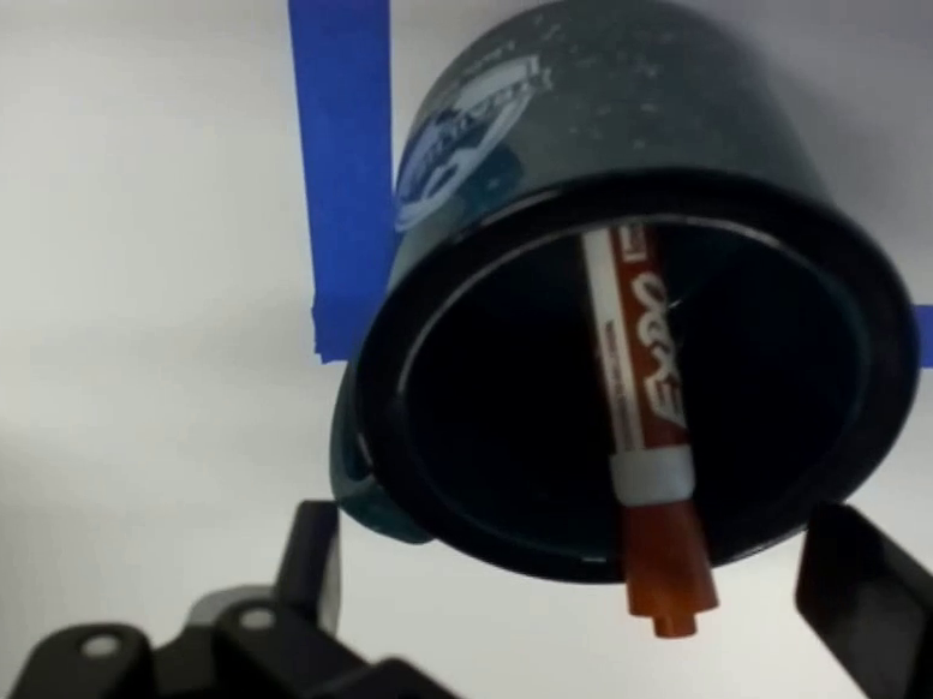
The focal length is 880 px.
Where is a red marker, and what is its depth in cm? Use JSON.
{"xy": [664, 556], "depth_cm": 18.1}
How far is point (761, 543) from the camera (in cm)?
19.1
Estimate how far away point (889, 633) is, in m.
0.132
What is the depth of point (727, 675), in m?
0.406
